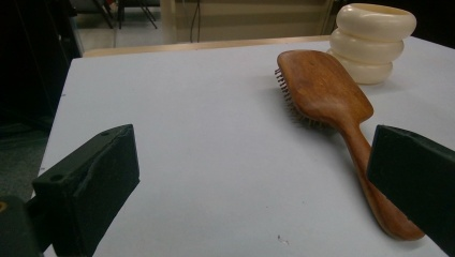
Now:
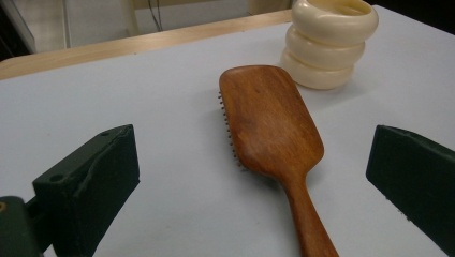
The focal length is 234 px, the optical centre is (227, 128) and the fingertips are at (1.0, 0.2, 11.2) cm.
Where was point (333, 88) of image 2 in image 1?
[373, 83]
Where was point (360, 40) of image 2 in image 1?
[399, 37]
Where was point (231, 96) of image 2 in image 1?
[289, 67]
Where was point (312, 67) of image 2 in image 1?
[356, 62]
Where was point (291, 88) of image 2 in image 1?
[340, 66]
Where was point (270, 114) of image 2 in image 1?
[325, 78]
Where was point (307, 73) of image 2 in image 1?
[350, 67]
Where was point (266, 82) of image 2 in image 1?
[319, 59]
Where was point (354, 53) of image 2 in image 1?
[394, 49]
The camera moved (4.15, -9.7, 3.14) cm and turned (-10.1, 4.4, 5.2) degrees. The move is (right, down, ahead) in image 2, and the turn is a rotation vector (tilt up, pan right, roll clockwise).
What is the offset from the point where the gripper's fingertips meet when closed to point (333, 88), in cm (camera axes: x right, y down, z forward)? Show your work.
Match in image 1: (373, 83)
Lens distortion: small
With the camera's turn undone = (373, 83) rotated by (10.1, -4.4, -5.2) degrees = (350, 29)
Parallax in y = 29 - 88 = -59 px
Pixels from centre = 29 - 128 = -99 px
Depth = (focal length * move down - pixels from centre * move ahead) / parallax = (234 * (-9.7) - (-99) * 3.14) / (-59) = (-2269.8 - (-310.86)) / (-59) = -1958.94 / (-59) = 33.2 cm
Right of the camera = (x - centre x) * depth / focal length = (333 - 227) * 33.2 / 234 = 15.0 cm
Down from the camera = (y - centre y) * depth / focal length = (88 - 128) * 33.2 / 234 = -5.7 cm
Offset = (right, down, depth) - fingertips = (15.0, -5.7, 33.2) - (1.0, 0.2, 11.2) = (14.0, -5.9, 22.0) cm
Is that point where the fingertips would close? no
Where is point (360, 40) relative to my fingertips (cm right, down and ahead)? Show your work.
Match in image 1: (399, 37)
Lens distortion: small
With the camera's turn undone = (399, 37) rotated by (10.1, -4.4, -5.2) degrees = (376, -24)
Parallax in y = -24 - 40 = -64 px
Pixels from centre = -24 - 128 = -152 px
Depth = (focal length * move down - pixels from centre * move ahead) / parallax = (234 * (-9.7) - (-152) * 3.14) / (-64) = (-2269.8 - (-477.28)) / (-64) = -1792.52 / (-64) = 28.0 cm
Right of the camera ~ 16.0 cm
Down from the camera ~ -10.8 cm
Offset = (right, down, depth) - fingertips = (16.0, -10.8, 28.0) - (1.0, 0.2, 11.2) = (15.0, -11.0, 16.8) cm
Is that point where the fingertips would close? no
